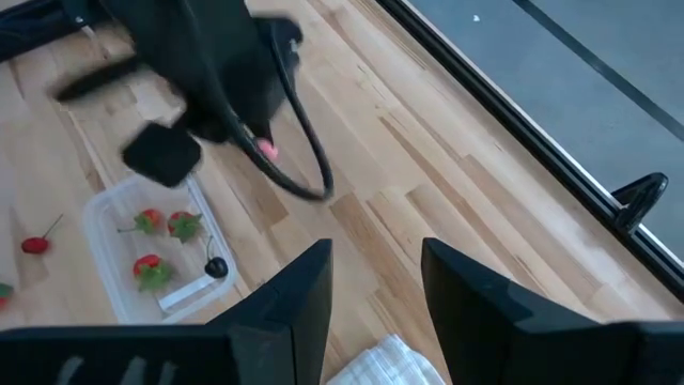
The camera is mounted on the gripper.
Taking depth into account, the surface at (35,91) and the surface at (46,137) are 0.09 m apart.
Looking through the camera, the surface at (621,138) is about 1.48 m away.
Measured from the camera, the closer of the surface at (35,91) and the surface at (508,81) is the surface at (35,91).
